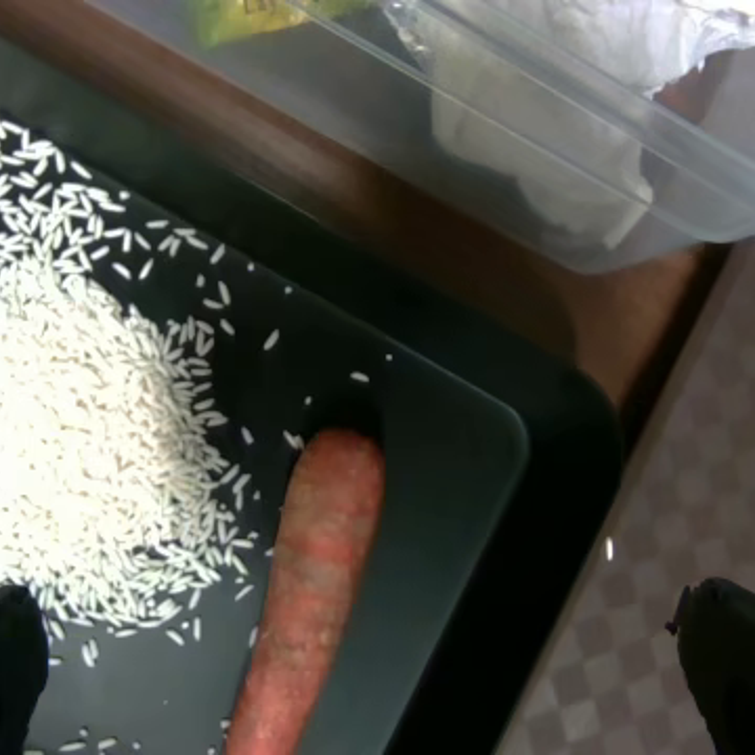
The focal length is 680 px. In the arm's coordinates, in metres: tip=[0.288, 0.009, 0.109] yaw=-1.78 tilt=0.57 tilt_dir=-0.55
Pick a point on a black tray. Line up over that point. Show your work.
Black tray: at (500, 428)
Spot straight below the gripper: (279, 527)
Gap right in the image ~ 0.074 m
Gap up in the image ~ 0.028 m
Image right, in the arm's axes = (cos(yaw), sin(yaw)) = (cos(-1.78), sin(-1.78)) = (-0.208, -0.978)
Image up, in the arm's axes = (-sin(yaw), cos(yaw)) = (0.978, -0.208)
Move = gap right * image right + gap up * image up = 0.074 * (-0.208, -0.978) + 0.028 * (0.978, -0.208) = (0.012, -0.078) m
Goal = tip + move = (0.288, 0.009) + (0.012, -0.078) = (0.300, -0.069) m
Length of the move = sqrt(0.012**2 + (-0.078)**2) = 0.079 m
Already lined up (within 0.02 m)? 0.079 >= 0.02, so no
